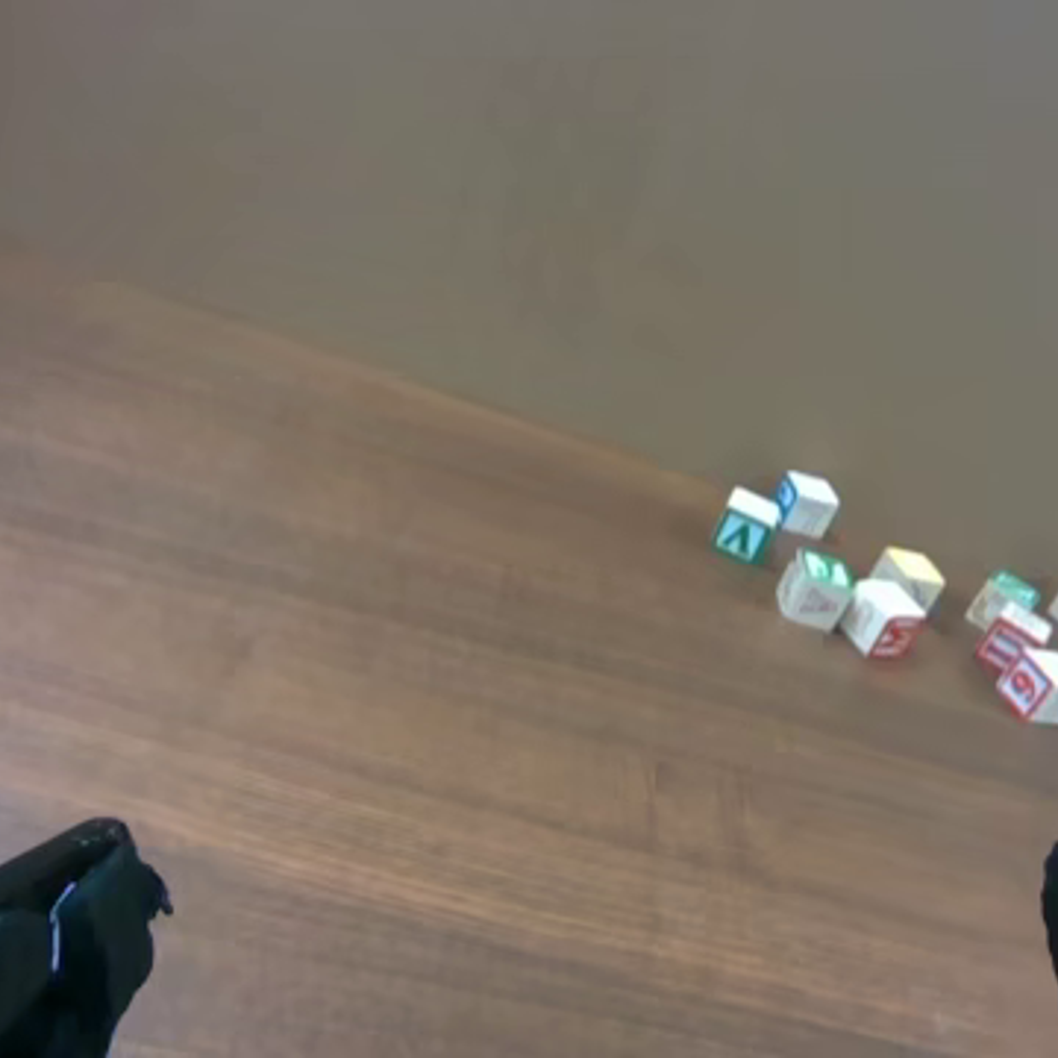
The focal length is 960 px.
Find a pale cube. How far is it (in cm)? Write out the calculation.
Location: (883, 621)
Endpoints: (864, 654), (898, 586)
Span in pixels = sqrt((898 - 864)^2 + (654 - 586)^2) = 76 px
Physical span ≈ 4.3 cm
Distance from the camera = focal length * physical span / span in pixels = 960 * 4.3 / 76 = 54.3 cm
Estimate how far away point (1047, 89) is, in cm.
53.0
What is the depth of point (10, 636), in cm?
32.3
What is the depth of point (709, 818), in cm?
37.4
